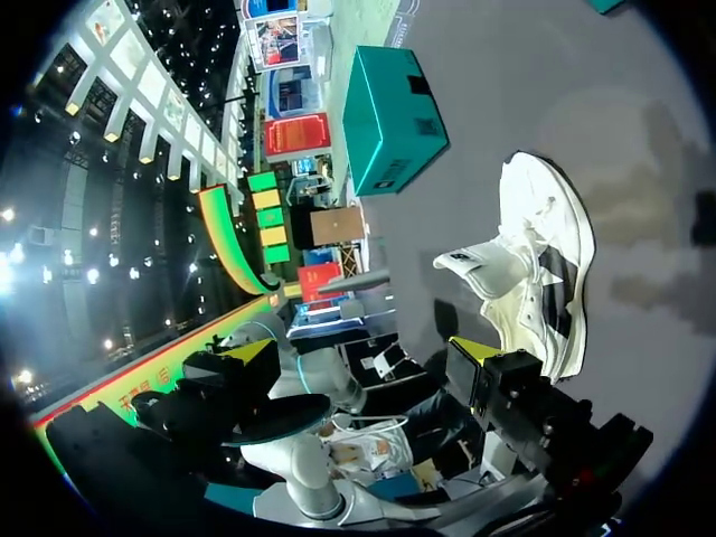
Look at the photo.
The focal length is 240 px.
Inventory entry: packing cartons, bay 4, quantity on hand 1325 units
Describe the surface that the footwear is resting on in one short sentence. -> It is resting on a smooth, plain grey surface.
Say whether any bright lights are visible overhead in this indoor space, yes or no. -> Yes, several bright lights
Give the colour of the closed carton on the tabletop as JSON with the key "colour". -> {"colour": "teal"}
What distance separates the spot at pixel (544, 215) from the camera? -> 7.2in.
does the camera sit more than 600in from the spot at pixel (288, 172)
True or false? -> False.
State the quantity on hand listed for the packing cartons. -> 1325 units
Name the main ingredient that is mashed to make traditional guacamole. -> Avocado
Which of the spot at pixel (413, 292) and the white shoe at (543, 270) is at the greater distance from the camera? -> The spot at pixel (413, 292).
